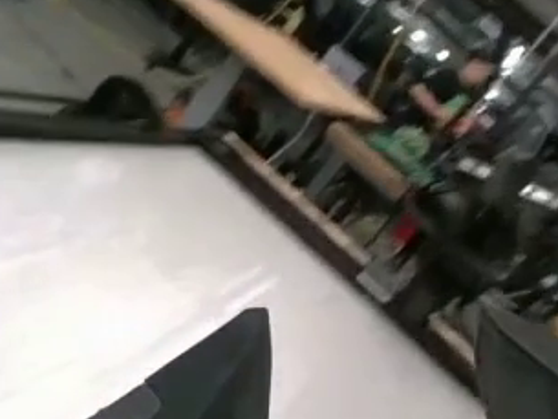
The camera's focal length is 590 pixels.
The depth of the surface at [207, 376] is 77 mm.
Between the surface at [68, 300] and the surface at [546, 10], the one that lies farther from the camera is the surface at [546, 10].
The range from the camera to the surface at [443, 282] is 759 mm.
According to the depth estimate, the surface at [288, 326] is 548 mm from the camera.
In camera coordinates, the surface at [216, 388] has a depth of 73 mm.
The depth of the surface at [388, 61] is 2858 mm.
